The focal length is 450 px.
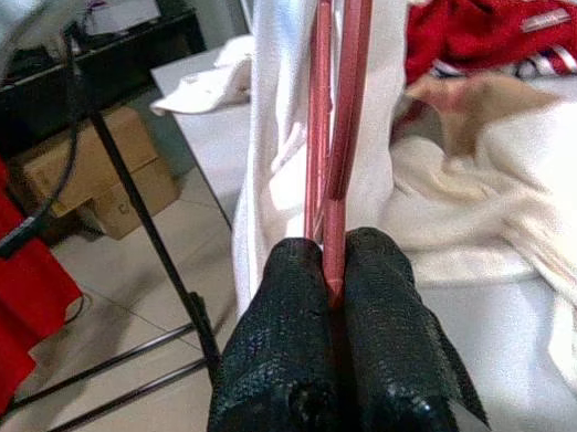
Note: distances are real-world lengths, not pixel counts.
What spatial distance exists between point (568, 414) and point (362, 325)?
0.127 m

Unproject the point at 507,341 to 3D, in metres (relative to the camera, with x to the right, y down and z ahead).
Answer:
(0.088, 0.051, 0.179)

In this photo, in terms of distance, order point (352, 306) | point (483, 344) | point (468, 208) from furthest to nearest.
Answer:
point (468, 208), point (483, 344), point (352, 306)

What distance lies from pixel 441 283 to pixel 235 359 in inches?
6.65

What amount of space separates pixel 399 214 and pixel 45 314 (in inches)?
39.66

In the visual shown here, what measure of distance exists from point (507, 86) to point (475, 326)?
0.614 ft

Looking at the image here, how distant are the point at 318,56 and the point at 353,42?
60mm

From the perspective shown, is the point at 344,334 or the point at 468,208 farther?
the point at 468,208

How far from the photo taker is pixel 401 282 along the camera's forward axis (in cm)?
7.6

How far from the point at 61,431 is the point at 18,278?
0.364 m

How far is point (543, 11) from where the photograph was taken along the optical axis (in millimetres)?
379

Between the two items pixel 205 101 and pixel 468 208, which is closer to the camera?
pixel 468 208

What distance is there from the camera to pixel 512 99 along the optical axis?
285mm

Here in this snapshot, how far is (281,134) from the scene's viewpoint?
0.148 meters

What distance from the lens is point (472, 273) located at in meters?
0.209

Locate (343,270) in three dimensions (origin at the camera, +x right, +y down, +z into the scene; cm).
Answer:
(1.0, 1.0, 8.3)

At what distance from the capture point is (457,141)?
306 mm

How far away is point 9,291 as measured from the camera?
939 mm

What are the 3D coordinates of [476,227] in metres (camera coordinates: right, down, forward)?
(0.092, 0.005, 0.217)

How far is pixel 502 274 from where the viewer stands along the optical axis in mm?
210

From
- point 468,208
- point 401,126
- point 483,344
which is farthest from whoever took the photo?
point 401,126

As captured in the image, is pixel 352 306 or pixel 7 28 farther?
pixel 7 28

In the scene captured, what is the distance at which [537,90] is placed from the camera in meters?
0.289
